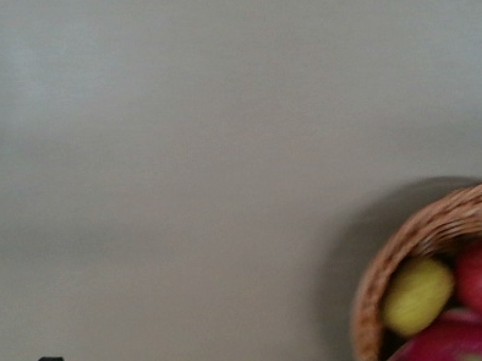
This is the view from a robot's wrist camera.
Prompt: If only the right half of the picture were blacked out, would the green fruit at [415, 301] be mostly blacked out too? Return JSON.
Response: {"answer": "yes"}

Prompt: To centre the green fruit at [415, 301] in a zoomed-in view, which direction should the image itself be dragged, right or left? Return JSON.
Response: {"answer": "left"}

